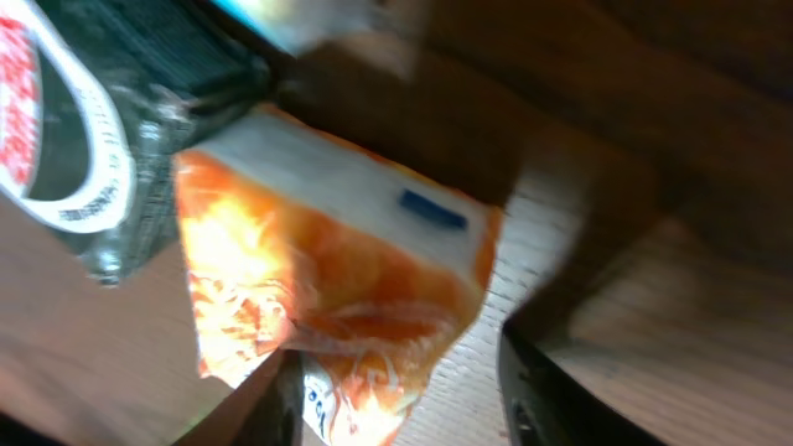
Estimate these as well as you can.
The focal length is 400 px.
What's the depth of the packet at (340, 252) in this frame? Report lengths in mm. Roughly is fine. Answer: 62
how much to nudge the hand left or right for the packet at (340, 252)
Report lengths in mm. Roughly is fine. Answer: left: 8
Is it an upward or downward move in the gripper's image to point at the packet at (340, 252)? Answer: up
